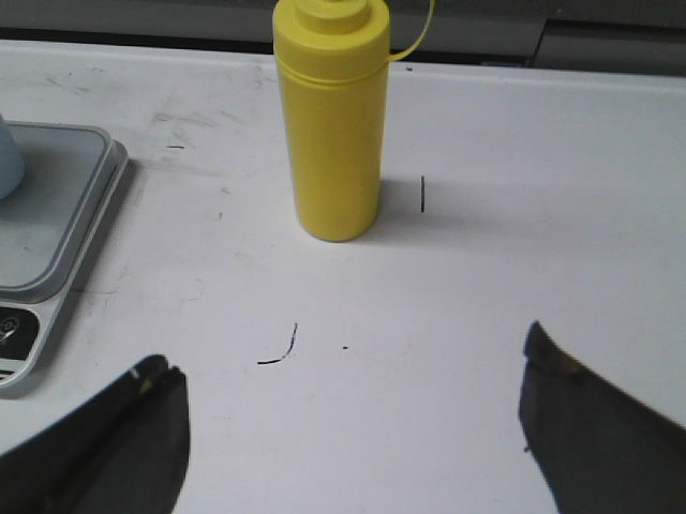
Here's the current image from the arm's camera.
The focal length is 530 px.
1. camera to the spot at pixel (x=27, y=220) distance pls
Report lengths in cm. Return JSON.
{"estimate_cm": 35.4}
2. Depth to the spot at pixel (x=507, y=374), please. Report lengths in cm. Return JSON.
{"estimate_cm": 33.1}
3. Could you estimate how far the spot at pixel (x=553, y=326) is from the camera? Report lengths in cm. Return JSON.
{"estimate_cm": 34.9}
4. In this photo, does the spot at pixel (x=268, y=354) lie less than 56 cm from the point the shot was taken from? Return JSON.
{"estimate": true}
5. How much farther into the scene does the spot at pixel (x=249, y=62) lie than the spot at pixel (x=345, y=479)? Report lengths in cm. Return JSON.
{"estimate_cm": 21.2}
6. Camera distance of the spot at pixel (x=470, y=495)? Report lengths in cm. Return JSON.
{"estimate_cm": 29.1}
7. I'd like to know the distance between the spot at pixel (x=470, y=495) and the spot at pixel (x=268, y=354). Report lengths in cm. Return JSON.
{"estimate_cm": 14.3}
